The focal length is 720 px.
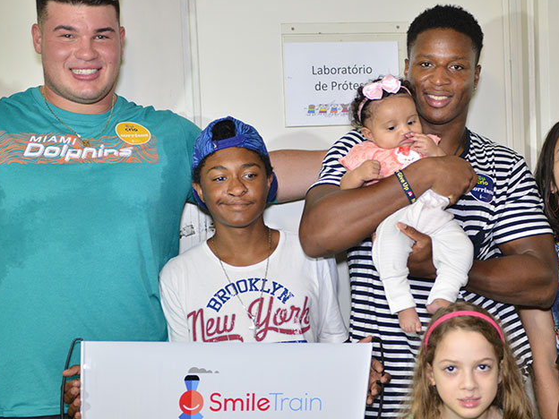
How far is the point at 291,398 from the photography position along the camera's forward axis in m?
2.30

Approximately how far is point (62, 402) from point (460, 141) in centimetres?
165

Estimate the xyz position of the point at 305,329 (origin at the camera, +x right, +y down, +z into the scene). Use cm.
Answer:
(9, 43, 254)

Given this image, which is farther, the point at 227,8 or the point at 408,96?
the point at 227,8

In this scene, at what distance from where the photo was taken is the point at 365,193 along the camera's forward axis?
7.36 feet

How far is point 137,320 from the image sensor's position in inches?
101

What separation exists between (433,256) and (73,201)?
4.15 feet

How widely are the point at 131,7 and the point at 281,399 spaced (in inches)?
79.1

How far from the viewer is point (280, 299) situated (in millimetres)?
2518

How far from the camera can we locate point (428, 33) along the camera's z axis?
2.64 metres

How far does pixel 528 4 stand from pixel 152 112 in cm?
194

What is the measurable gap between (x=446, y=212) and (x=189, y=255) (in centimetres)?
94

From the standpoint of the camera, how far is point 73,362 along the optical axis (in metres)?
2.55

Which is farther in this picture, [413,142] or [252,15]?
[252,15]

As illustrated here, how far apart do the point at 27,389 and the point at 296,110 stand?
1.73 metres

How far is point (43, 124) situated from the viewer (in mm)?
2695

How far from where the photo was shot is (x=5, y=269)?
2530mm

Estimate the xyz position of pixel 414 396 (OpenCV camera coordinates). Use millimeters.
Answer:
(422, 584, 2217)

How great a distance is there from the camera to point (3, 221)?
2553mm

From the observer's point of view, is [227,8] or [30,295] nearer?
[30,295]

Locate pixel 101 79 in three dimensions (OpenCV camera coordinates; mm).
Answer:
(-648, -477, 2685)
